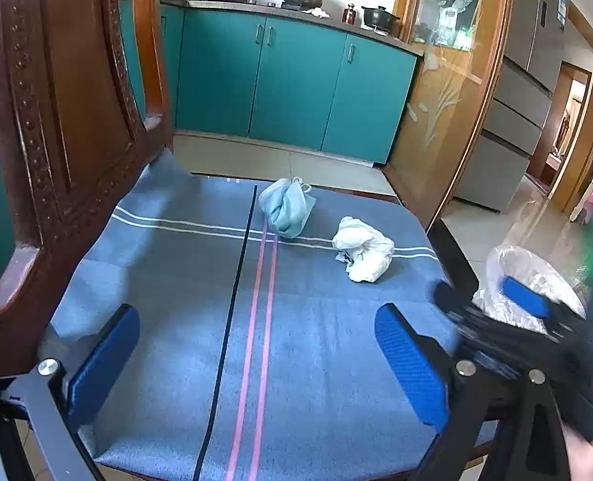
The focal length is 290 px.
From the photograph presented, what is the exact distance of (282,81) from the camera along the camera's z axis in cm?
136.4

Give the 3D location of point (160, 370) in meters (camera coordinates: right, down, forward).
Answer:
(-0.103, 0.104, 0.194)

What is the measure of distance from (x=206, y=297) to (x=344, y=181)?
134.6 cm

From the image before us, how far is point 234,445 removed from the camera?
163 mm

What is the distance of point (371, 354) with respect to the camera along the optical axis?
251 millimetres

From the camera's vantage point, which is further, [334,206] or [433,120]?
[433,120]

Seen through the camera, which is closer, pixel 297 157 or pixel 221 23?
pixel 221 23

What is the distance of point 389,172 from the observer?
1674 mm

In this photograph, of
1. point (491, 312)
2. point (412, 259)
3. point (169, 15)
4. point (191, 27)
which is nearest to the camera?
point (491, 312)

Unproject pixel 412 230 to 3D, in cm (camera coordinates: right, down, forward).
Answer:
(17.6, -1.4, 42.0)

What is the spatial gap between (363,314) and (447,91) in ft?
4.236

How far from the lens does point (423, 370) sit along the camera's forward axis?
0.262 feet

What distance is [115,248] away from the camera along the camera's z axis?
0.277 metres

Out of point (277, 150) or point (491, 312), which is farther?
point (277, 150)

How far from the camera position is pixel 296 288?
11.68 inches

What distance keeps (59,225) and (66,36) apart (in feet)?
0.486

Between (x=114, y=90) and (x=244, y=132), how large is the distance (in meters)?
1.396

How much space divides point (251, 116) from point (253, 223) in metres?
1.304

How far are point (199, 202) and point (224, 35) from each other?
1276 millimetres

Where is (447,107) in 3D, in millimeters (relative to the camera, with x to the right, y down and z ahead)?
(716, -592, 1117)

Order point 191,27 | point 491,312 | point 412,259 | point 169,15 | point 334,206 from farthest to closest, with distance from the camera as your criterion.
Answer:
point 191,27 > point 169,15 > point 334,206 > point 412,259 > point 491,312

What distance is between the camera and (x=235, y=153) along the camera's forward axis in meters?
1.472

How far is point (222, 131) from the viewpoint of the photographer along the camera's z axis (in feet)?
4.976
